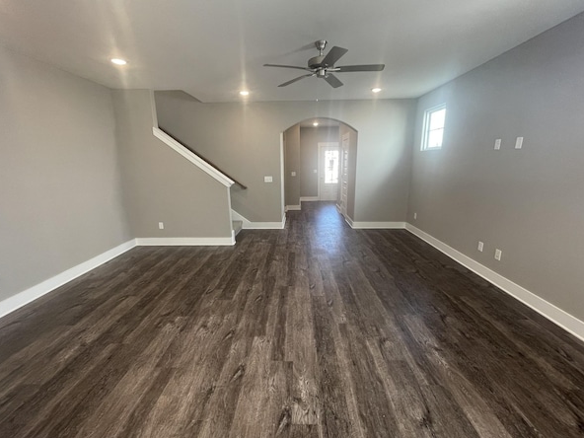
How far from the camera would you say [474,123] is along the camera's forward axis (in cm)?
354

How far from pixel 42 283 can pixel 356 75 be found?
15.8 ft

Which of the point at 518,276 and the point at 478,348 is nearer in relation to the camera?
the point at 478,348

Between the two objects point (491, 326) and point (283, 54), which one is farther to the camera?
point (283, 54)

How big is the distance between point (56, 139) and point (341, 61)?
372cm

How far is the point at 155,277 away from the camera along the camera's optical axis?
348 cm

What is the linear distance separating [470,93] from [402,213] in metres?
2.72

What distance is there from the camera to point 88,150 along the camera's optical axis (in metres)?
3.78

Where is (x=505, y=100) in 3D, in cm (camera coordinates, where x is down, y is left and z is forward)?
(-138, -248, 300)

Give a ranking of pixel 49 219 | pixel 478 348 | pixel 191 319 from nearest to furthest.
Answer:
pixel 478 348 → pixel 191 319 → pixel 49 219

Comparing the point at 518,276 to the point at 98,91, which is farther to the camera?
the point at 98,91

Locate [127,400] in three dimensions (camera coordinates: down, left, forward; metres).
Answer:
(1.19, 1.07, 1.68)

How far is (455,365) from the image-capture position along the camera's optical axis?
1.93 meters

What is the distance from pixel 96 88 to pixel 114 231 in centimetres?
220

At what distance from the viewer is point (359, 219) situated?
583cm

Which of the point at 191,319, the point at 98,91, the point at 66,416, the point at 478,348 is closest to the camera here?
the point at 66,416

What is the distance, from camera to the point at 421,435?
1435 mm

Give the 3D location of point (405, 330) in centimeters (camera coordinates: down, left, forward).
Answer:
(102, -104, 233)

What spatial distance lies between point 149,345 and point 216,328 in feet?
1.82

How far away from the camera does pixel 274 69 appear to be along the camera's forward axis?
3406 millimetres

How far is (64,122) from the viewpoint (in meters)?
3.38

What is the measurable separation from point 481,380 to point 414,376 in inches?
17.9

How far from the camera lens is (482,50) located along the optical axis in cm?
295
